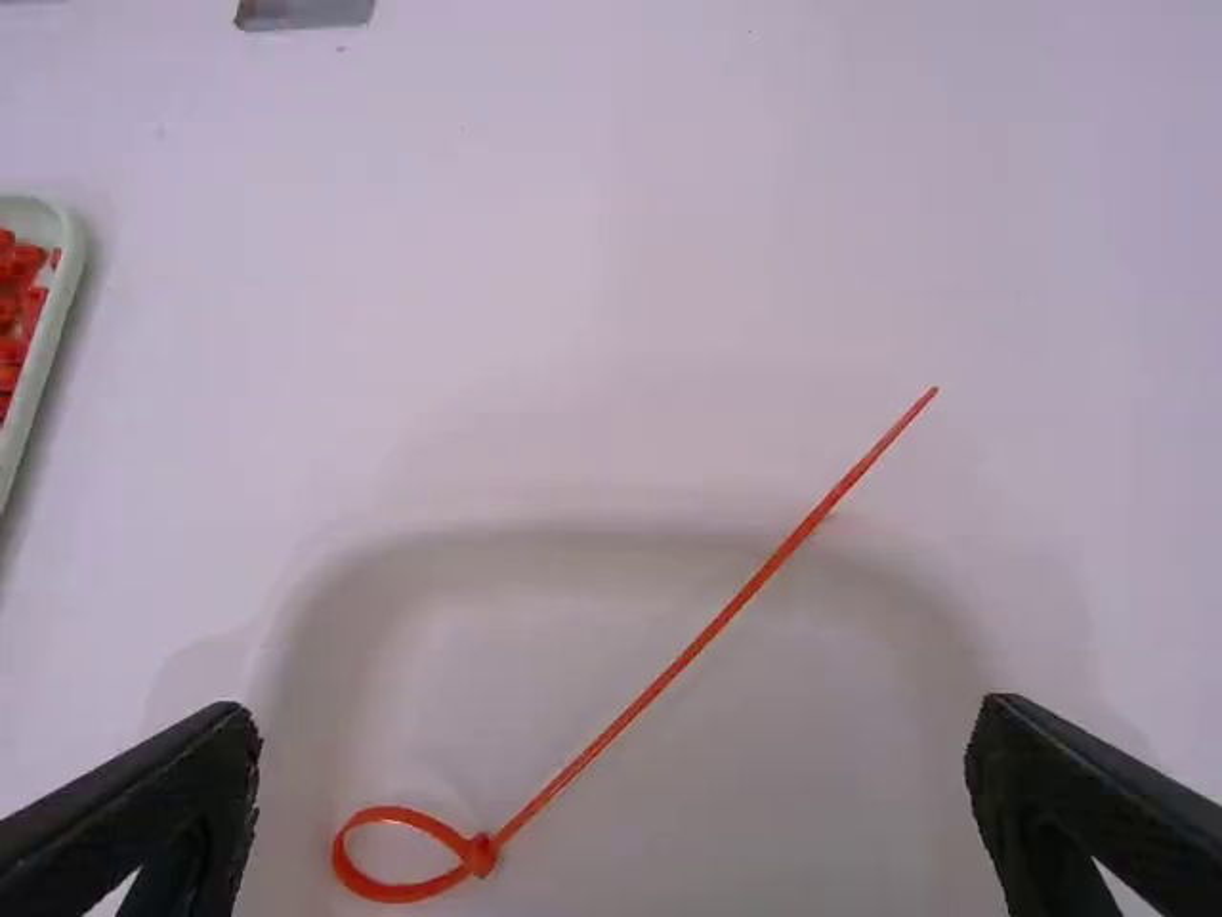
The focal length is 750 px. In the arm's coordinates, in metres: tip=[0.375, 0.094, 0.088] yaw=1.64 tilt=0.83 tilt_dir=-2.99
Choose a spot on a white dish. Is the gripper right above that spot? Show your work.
White dish: pixel (27, 335)
Going straight down, the gripper lands at: (664, 753)
Error right in the image ≈ -0.229 m
Error up in the image ≈ 0.145 m
Image right, in the arm's axes = (cos(yaw), sin(yaw)) = (cos(1.64), sin(1.64)) = (-0.069, 0.998)
Image up, in the arm's axes = (-sin(yaw), cos(yaw)) = (-0.998, -0.069)
Move = error right × image right + error up × image up = -0.229 × (-0.069, 0.998) + 0.145 × (-0.998, -0.069) = (-0.129, -0.239) m
Target = tip + move = (0.375, 0.094) + (-0.129, -0.239) = (0.246, -0.145) m
Distance to move = √((-0.129)² + (-0.239)²) = 0.272 m
Lined up (within 0.02 m)? 0.272 ≥ 0.02, so no
